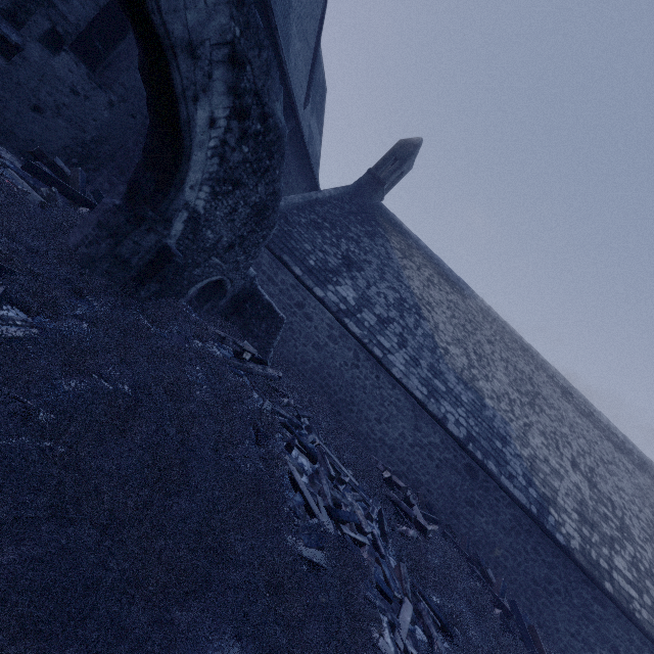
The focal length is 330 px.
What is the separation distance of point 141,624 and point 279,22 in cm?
1309

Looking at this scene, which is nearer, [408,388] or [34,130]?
[34,130]

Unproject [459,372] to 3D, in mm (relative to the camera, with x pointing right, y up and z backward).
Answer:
(5356, -1840, -13234)

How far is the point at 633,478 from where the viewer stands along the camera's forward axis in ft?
49.9

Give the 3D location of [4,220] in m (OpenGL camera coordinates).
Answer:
(-4.62, 1.53, -4.69)

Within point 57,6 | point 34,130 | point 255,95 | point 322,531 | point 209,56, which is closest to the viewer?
point 209,56

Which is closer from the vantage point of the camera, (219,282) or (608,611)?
(219,282)

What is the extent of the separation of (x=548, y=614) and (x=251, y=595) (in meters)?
12.9

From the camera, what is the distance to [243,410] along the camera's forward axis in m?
6.46

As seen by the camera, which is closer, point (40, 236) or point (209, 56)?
point (209, 56)

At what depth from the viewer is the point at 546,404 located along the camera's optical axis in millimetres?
15094

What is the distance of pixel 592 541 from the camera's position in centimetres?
1141

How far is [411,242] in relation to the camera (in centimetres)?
1762

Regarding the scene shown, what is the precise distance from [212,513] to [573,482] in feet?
48.4

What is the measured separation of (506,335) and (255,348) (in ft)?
44.6

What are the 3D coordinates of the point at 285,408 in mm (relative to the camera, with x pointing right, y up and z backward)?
(-1077, -2114, -8508)

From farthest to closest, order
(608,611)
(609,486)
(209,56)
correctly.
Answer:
(609,486)
(608,611)
(209,56)

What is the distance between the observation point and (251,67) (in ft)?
15.2

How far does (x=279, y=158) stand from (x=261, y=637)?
279 inches

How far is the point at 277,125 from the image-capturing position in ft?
18.9

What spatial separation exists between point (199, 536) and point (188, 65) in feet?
17.6

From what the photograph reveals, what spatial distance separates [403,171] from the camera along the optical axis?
1836cm

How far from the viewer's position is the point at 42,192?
678 centimetres
